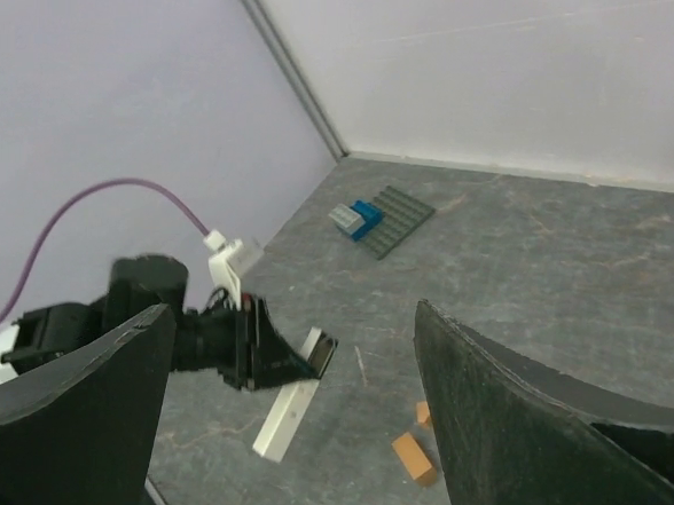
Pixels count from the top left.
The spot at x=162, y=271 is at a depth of 17 inches.
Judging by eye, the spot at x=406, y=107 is 35 inches from the camera.
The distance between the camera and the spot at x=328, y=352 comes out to 23 inches.
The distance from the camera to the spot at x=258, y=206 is 40 inches.
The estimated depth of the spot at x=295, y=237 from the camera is 38 inches.
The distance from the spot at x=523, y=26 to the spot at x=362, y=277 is 16 inches.
